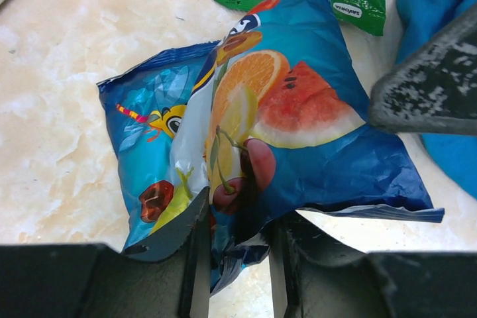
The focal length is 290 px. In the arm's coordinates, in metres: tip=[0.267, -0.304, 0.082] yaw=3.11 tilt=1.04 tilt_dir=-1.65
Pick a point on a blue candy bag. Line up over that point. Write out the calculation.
Blue candy bag: pixel (277, 142)
Going straight down, the gripper lands at: (241, 196)
Error right in the picture: about 0.008 m
Error up in the picture: about 0.017 m
Picture right, in the arm's axes = (cos(yaw), sin(yaw)) = (cos(3.11), sin(3.11)) = (-1.000, 0.032)
Picture up, in the arm's axes = (-sin(yaw), cos(yaw)) = (-0.032, -1.000)
Move = error right * picture right + error up * picture up = 0.008 * (-1.000, 0.032) + 0.017 * (-0.032, -1.000) = (-0.009, -0.017) m
Target = tip + move = (0.267, -0.304) + (-0.009, -0.017) = (0.258, -0.321) m
Distance to move = sqrt((-0.009)^2 + (-0.017)^2) = 0.019 m
Already lined up (within 0.02 m)? 0.019 < 0.02, so yes
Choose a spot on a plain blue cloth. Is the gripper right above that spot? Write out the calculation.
Plain blue cloth: pixel (476, 160)
Going straight down, the gripper lands at: (241, 196)
Error right in the picture: about 0.193 m
Error up in the picture: about 0.030 m
Picture right, in the arm's axes = (cos(yaw), sin(yaw)) = (cos(3.11), sin(3.11)) = (-1.000, 0.032)
Picture up, in the arm's axes = (-sin(yaw), cos(yaw)) = (-0.032, -1.000)
Move = error right * picture right + error up * picture up = 0.193 * (-1.000, 0.032) + 0.030 * (-0.032, -1.000) = (-0.194, -0.024) m
Target = tip + move = (0.267, -0.304) + (-0.194, -0.024) = (0.073, -0.328) m
Distance to move = sqrt((-0.194)^2 + (-0.024)^2) = 0.195 m
Lined up (within 0.02 m)? 0.195 >= 0.02, so no
